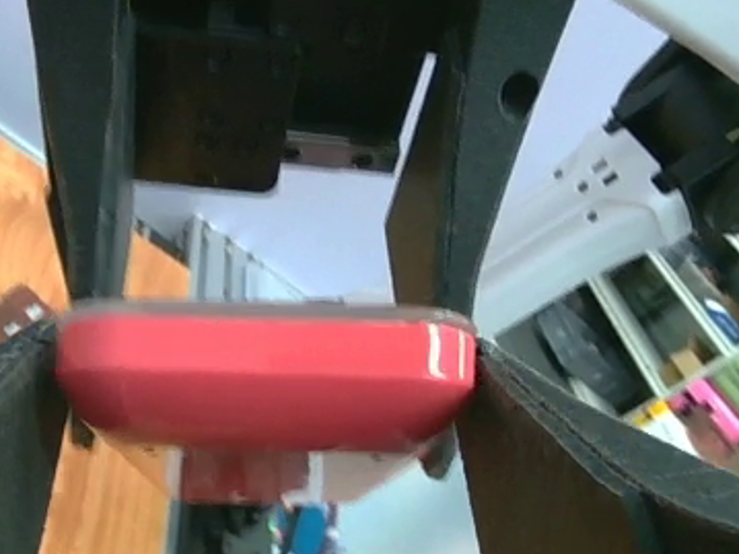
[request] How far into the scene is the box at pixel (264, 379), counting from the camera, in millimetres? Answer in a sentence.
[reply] The camera sees the box at pixel (264, 379) at a depth of 116 mm.
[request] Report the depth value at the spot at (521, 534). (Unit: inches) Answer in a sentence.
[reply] From where the picture was taken, the spot at (521, 534) is about 4.6 in away.
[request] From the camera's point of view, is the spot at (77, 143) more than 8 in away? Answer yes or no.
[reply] No.
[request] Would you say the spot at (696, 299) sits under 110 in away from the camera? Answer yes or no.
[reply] No.
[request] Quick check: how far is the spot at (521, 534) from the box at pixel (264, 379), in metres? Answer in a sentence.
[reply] distance from the spot at (521, 534) to the box at pixel (264, 379) is roughly 0.042 m
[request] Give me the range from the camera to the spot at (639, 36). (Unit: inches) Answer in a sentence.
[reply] Measured from the camera, the spot at (639, 36) is 28.8 in away.
